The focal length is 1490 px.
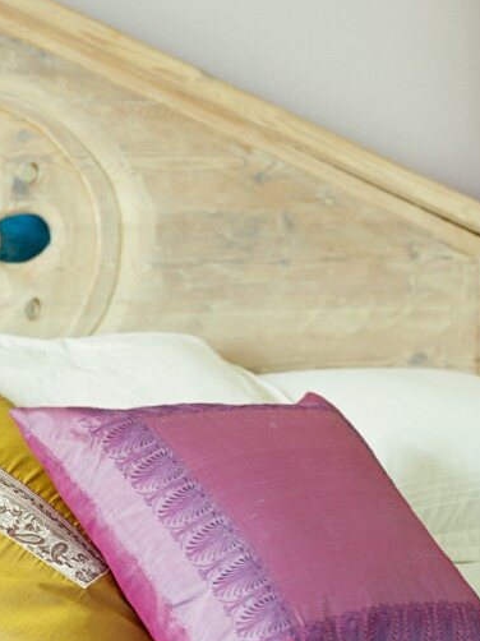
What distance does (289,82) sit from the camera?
245 cm

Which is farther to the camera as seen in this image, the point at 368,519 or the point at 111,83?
the point at 111,83

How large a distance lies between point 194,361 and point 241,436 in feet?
1.66

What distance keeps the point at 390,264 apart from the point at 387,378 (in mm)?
252

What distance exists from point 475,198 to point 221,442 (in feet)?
3.86

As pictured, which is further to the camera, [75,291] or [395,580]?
[75,291]

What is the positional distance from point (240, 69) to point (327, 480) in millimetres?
1046

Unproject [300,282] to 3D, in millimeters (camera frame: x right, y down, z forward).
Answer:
(95, -59, 2331)

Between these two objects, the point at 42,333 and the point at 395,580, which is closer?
the point at 395,580

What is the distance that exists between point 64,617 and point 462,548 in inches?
29.4

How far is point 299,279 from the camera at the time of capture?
7.65 feet

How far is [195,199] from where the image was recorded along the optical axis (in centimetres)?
227

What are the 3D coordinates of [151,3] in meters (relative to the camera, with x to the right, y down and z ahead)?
(-0.14, -0.50, 2.35)

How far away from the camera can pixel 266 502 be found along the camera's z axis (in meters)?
1.47

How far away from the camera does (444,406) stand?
7.02 ft

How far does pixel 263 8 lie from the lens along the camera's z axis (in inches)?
95.5

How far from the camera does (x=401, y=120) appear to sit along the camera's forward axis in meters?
2.54

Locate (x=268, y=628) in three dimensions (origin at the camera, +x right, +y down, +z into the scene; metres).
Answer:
(0.03, 0.28, 1.37)

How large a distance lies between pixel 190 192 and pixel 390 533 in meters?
0.87

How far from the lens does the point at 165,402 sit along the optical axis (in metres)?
1.95

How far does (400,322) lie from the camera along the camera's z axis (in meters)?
2.39
